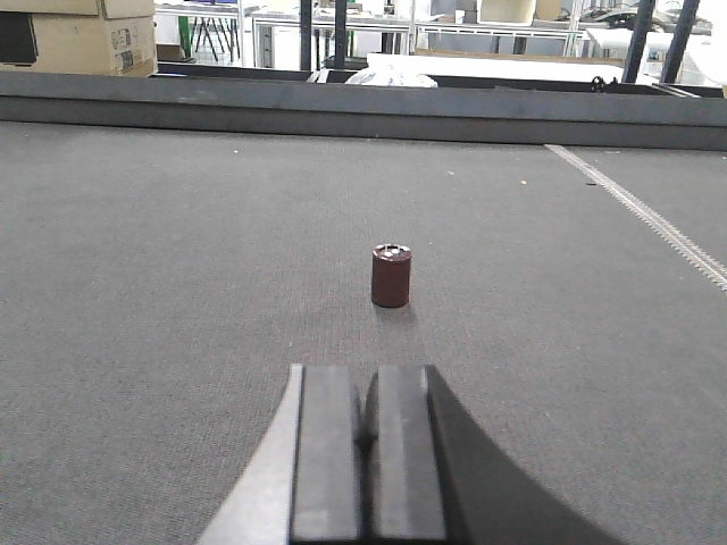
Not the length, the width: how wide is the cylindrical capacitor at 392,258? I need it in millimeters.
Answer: Close to 28 mm.
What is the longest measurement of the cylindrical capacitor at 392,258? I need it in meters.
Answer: Approximately 0.048 m.
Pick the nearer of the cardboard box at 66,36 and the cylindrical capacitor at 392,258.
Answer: The cylindrical capacitor is nearer the lens.
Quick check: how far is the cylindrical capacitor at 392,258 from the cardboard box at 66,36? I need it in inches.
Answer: Somewhere around 28.8 in.
